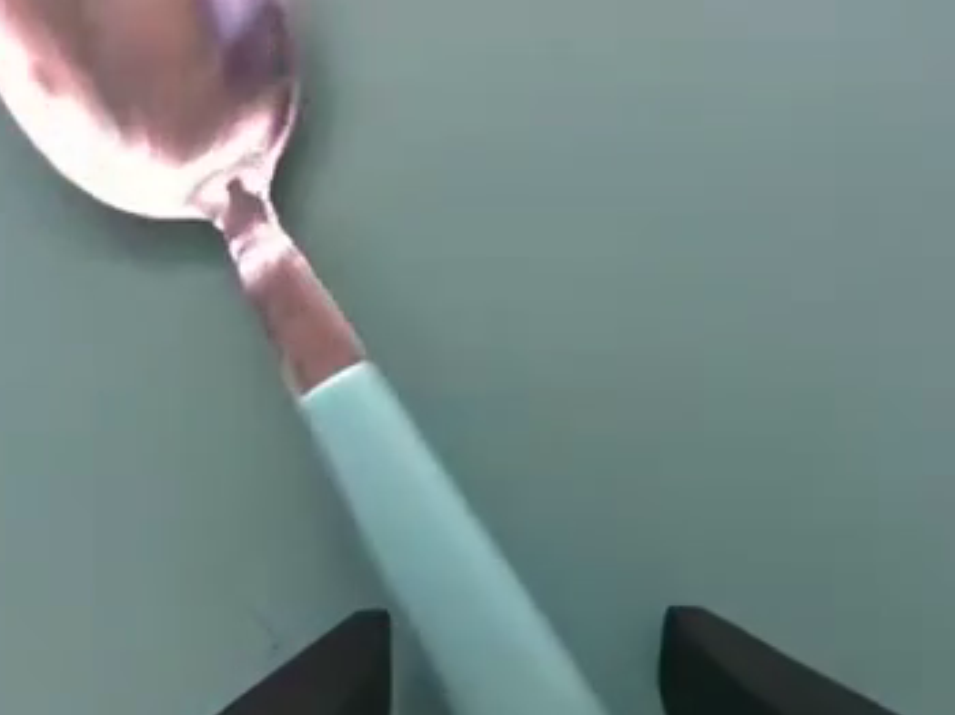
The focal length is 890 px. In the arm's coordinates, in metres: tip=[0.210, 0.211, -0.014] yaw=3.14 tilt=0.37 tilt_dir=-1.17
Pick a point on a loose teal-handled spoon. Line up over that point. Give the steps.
Loose teal-handled spoon: pixel (391, 487)
Where the gripper would land: (531, 647)
Gap right in the image ≈ -0.015 m
Gap up in the image ≈ 0.020 m
Image right, in the arm's axes = (cos(yaw), sin(yaw)) = (cos(3.14), sin(3.14)) = (-1.000, 0.002)
Image up, in the arm's axes = (-sin(yaw), cos(yaw)) = (-0.002, -1.000)
Move = gap right × image right + gap up × image up = -0.015 × (-1.000, 0.002) + 0.020 × (-0.002, -1.000) = (0.015, -0.020) m
Target = tip + move = (0.210, 0.211) + (0.015, -0.020) = (0.225, 0.191) m
Distance to move = √(0.015² + (-0.020)²) = 0.025 m
Lined up before the move (within 0.02 m)? 0.025 ≥ 0.02, so no
